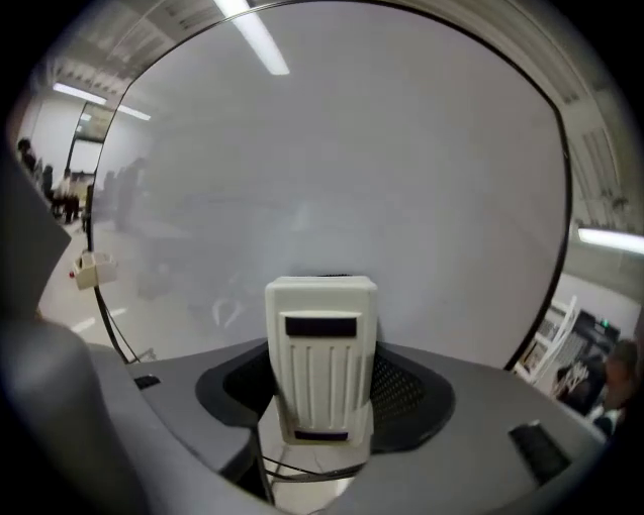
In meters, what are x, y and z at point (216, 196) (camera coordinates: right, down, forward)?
(-0.074, -0.043, 0.091)

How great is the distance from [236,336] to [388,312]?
12.2 centimetres

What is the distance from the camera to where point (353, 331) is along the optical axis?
0.07 meters

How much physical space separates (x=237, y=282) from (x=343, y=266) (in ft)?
0.25

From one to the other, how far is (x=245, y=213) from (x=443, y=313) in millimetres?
147

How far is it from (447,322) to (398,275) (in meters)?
0.06

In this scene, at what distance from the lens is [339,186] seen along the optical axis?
0.08 metres

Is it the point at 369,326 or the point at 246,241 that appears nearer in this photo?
the point at 369,326

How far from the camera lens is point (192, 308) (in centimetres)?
11.4

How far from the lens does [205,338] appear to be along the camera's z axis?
11.6 centimetres

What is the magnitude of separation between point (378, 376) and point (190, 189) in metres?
0.18

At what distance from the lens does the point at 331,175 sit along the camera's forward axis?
3.15 inches

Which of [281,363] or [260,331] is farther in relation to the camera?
[260,331]

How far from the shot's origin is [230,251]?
0.319 feet

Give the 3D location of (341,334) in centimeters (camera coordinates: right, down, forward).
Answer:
(0.9, 3.7, 6.8)

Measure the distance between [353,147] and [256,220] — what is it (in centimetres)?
7.3

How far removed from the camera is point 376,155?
0.249ft

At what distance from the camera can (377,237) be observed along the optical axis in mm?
83

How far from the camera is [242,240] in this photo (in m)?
0.09

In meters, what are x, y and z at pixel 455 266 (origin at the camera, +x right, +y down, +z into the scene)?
(0.085, 0.006, 0.079)
